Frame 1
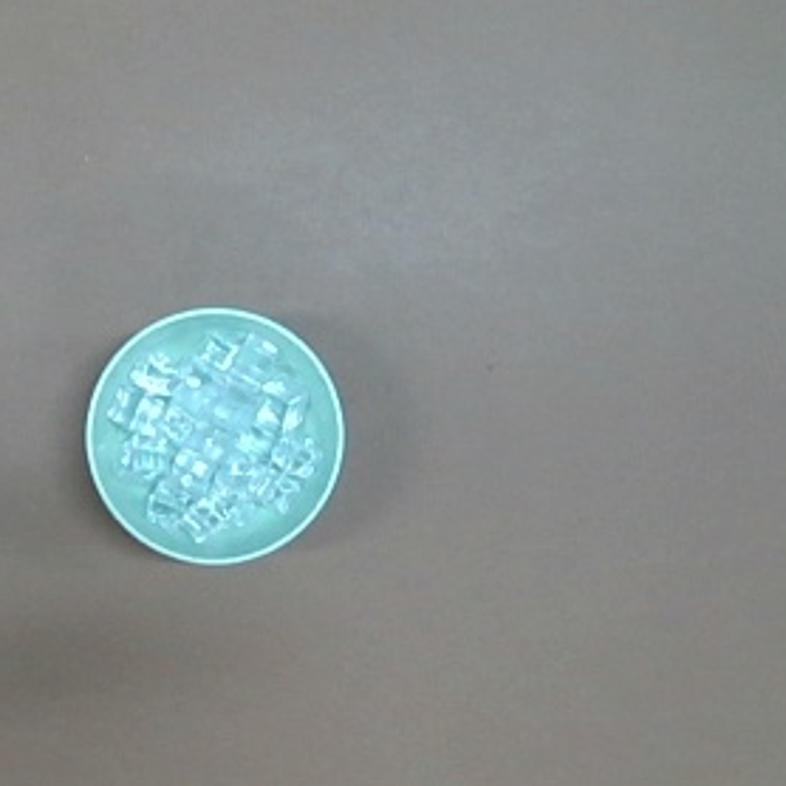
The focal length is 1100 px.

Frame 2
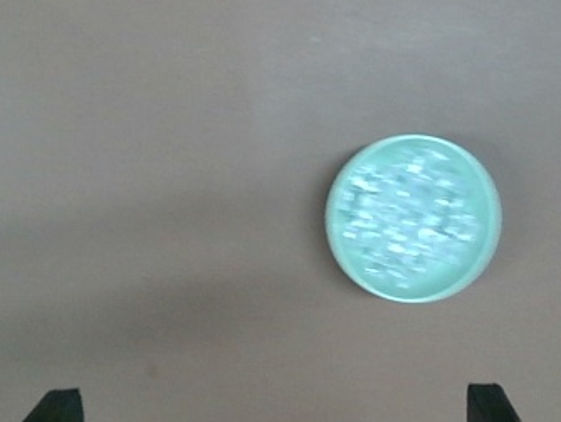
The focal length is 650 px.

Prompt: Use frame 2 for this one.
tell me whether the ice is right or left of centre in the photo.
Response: Right

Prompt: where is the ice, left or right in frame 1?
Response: Left

